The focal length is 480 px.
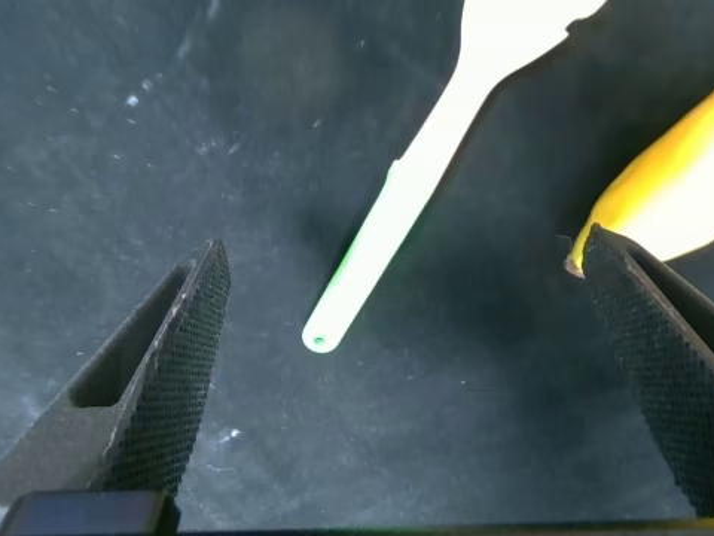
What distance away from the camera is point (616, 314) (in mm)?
105

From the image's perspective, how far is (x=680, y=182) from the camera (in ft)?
0.429

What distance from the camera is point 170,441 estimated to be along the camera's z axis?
0.279ft

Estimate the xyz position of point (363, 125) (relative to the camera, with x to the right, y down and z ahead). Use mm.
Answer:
(2, -44, 149)

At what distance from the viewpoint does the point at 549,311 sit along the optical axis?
0.179 m

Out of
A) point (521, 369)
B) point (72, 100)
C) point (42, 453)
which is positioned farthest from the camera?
point (521, 369)

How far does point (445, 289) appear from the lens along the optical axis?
176 mm

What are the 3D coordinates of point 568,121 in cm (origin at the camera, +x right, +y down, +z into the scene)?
(6.6, -4.5, 14.7)

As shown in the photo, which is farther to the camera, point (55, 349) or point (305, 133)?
point (55, 349)

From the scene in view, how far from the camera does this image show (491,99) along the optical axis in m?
0.144

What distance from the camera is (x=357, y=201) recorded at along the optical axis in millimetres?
162

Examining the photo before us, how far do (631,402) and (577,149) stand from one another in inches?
4.51

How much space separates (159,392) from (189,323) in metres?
0.018

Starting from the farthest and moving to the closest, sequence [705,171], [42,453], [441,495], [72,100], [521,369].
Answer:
[441,495] → [521,369] → [72,100] → [705,171] → [42,453]

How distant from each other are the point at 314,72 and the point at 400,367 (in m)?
0.113

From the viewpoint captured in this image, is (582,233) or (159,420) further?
(582,233)

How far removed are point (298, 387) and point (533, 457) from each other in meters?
0.110

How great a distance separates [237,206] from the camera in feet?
0.535

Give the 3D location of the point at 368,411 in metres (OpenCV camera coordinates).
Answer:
(0.005, 0.060, 0.202)

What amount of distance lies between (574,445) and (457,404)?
60 millimetres

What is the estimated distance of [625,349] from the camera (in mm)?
102

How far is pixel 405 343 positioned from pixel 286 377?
51 mm

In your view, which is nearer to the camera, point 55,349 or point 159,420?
point 159,420
